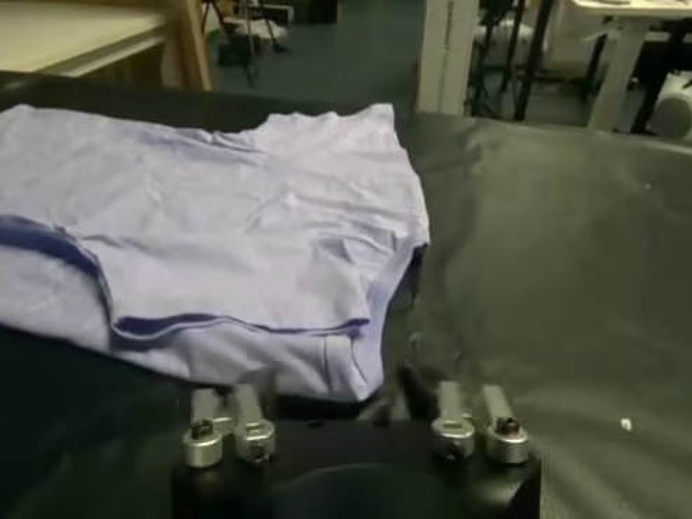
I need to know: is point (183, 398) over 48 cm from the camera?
no
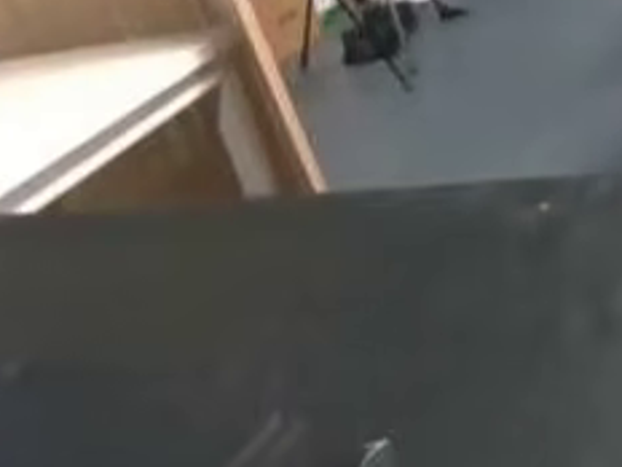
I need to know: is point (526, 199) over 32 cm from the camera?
yes
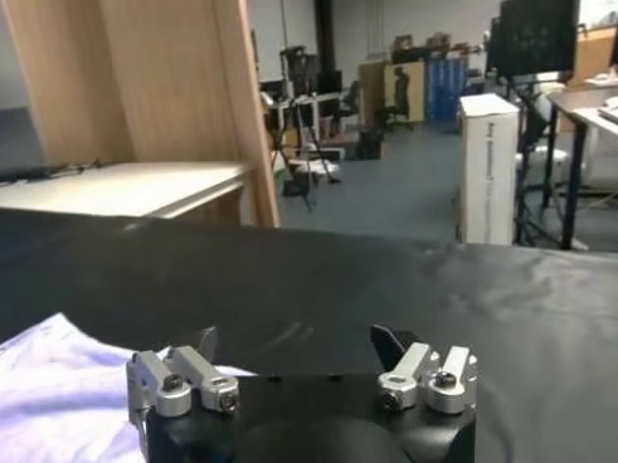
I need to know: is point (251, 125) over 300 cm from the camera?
no
